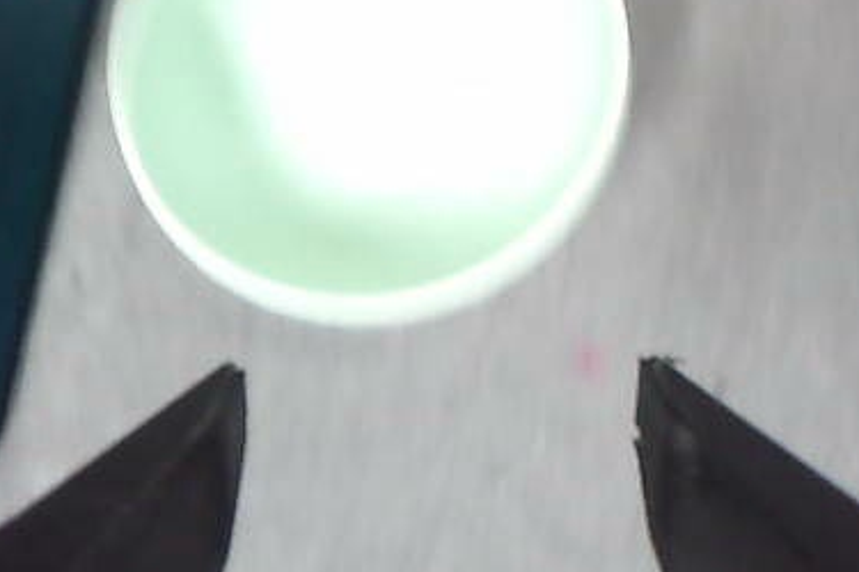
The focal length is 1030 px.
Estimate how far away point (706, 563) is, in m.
0.098
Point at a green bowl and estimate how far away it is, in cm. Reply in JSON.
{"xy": [367, 60], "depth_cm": 32.5}
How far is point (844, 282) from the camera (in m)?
0.293
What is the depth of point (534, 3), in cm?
29.6
